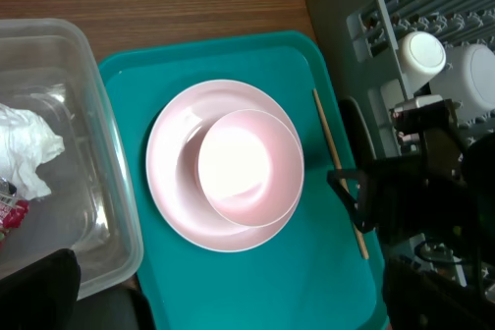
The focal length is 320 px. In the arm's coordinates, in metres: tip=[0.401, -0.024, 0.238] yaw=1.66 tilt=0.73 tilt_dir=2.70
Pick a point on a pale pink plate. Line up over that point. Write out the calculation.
Pale pink plate: pixel (217, 97)
Going straight down, the gripper lands at: (147, 231)
Offset right in the picture ≈ 0.086 m
Offset up in the picture ≈ 0.138 m
Picture right, in the arm's axes = (cos(yaw), sin(yaw)) = (cos(1.66), sin(1.66)) = (-0.089, 0.996)
Picture up, in the arm's axes = (-sin(yaw), cos(yaw)) = (-0.996, -0.089)
Move = offset right × picture right + offset up × picture up = 0.086 × (-0.089, 0.996) + 0.138 × (-0.996, -0.089) = (-0.145, 0.073) m
New position = tip + move = (0.401, -0.024) + (-0.145, 0.073) = (0.256, 0.049) m
Length of the move = √((-0.145)² + 0.073²) = 0.162 m
Lined up already (within 0.02 m)? 0.162 ≥ 0.02, so no
